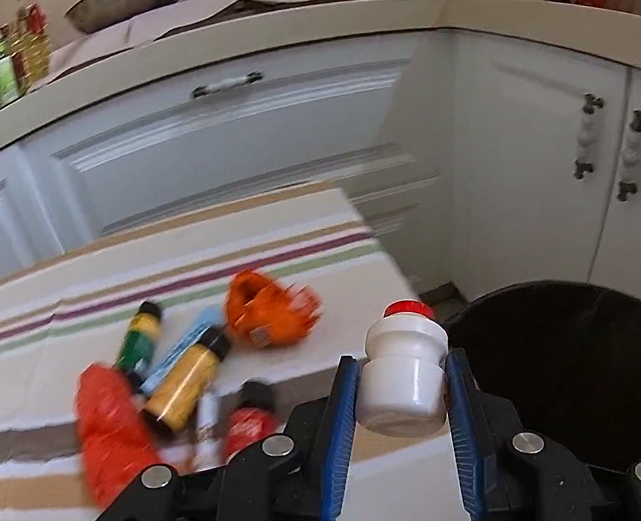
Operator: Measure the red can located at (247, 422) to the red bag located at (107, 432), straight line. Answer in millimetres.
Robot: about 69 mm
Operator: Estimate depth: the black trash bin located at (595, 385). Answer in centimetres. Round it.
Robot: about 33 cm
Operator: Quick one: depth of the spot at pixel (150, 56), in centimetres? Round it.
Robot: about 55 cm
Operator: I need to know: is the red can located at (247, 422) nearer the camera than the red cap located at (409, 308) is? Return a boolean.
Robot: false
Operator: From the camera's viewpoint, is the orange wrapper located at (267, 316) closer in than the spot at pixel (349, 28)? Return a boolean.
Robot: true
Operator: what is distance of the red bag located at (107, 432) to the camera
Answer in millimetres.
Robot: about 158 mm
